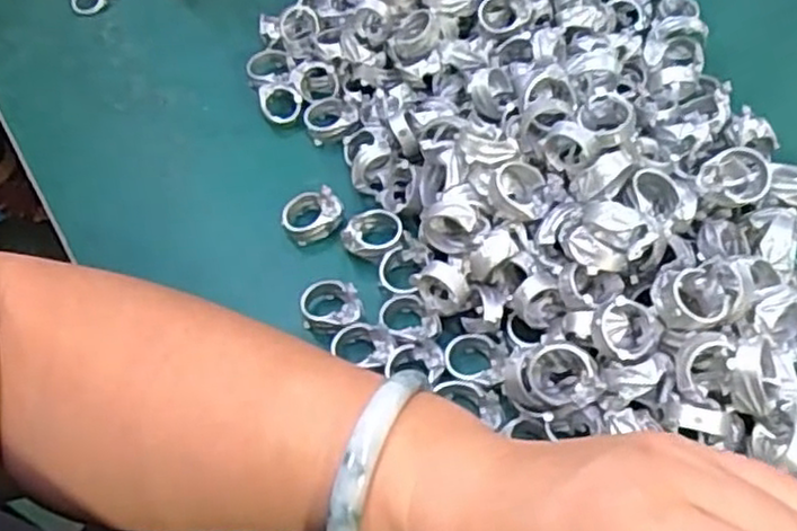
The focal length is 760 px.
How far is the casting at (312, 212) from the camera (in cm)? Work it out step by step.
Opposite edges: (286, 233), (339, 199)
Physical size ≈ 3.2 cm
Apparent size = √((339 - 286)² + (233 - 199)²) = 63 px
Distance = focal length × physical size / apparent size = 760 × 3.2 / 63 = 38.6 cm
